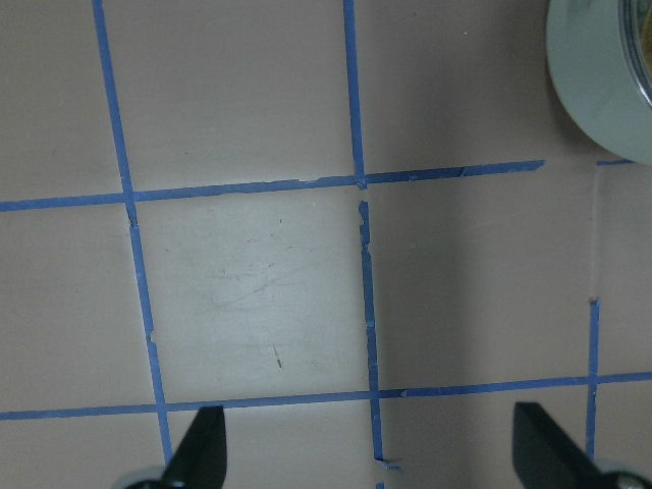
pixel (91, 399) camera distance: 0.534 meters.
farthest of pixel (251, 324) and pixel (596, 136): Pixel (251, 324).
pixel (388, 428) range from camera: 0.535 meters.
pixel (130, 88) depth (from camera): 0.466 meters.
